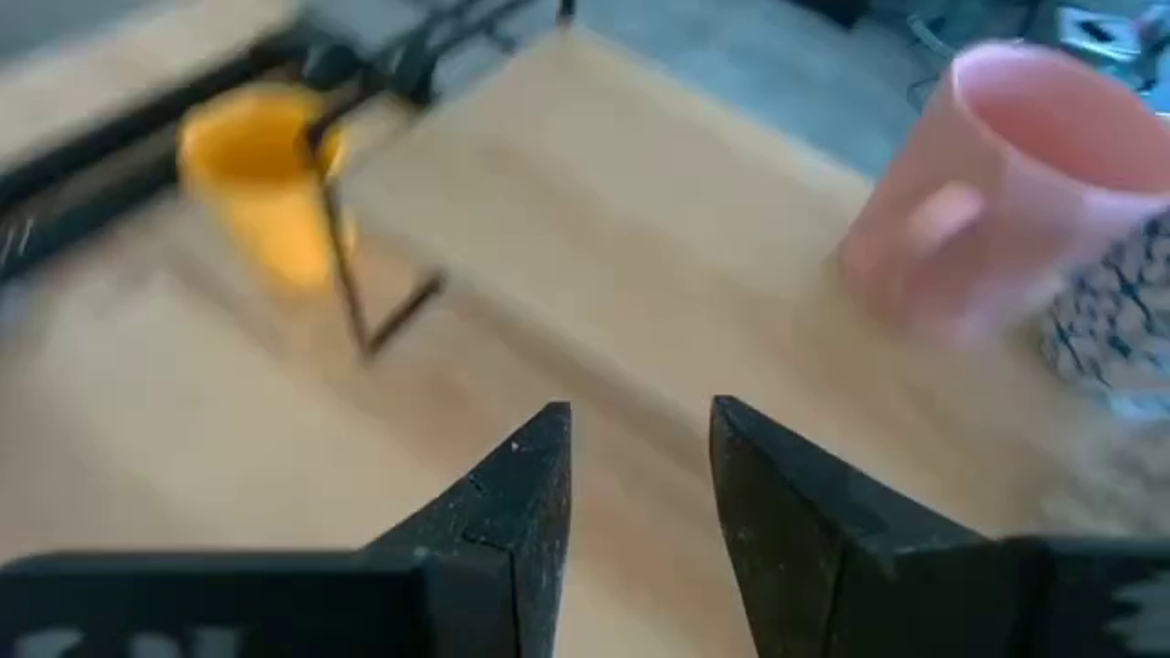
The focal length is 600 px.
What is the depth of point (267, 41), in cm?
51.3
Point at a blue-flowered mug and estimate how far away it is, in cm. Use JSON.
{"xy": [1106, 320], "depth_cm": 24.9}
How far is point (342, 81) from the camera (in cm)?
50.7
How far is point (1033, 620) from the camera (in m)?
0.039
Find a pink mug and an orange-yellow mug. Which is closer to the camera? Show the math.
Pink mug: pixel (1026, 180), depth ≈ 20.1 cm
Orange-yellow mug: pixel (245, 167), depth ≈ 36.5 cm
Depths: 20.1 < 36.5
Answer: pink mug
